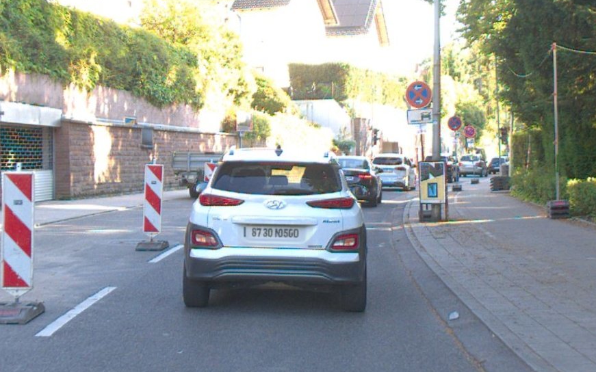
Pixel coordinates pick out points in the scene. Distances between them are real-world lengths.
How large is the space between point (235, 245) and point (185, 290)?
267cm

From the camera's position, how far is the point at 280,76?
7944 cm

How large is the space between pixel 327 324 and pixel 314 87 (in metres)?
68.3

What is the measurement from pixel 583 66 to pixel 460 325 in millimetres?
16148

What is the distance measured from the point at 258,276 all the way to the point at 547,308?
2.80 metres

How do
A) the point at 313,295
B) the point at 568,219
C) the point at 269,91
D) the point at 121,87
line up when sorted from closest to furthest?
1. the point at 313,295
2. the point at 568,219
3. the point at 121,87
4. the point at 269,91

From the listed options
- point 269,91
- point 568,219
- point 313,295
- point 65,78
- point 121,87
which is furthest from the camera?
point 269,91

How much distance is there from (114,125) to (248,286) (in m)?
28.5

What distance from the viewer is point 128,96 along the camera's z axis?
4098 cm

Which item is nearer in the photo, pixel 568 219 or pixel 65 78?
pixel 568 219

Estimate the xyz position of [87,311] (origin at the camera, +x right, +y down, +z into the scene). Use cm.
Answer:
(-207, 118, 1092)

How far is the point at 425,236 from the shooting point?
66.2ft

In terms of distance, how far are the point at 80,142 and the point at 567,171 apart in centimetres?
1478

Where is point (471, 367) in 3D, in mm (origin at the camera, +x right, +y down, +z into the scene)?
(1305, 1306, 8425)

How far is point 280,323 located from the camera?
10.4 m

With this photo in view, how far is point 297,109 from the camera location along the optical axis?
2964 inches

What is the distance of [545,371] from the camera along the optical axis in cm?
772

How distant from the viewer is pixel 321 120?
76955 millimetres

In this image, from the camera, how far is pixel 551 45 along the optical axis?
2613 cm

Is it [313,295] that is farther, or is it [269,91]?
[269,91]

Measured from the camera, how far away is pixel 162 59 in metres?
44.9

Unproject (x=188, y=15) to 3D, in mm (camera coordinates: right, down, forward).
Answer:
(-5035, -7502, 50610)
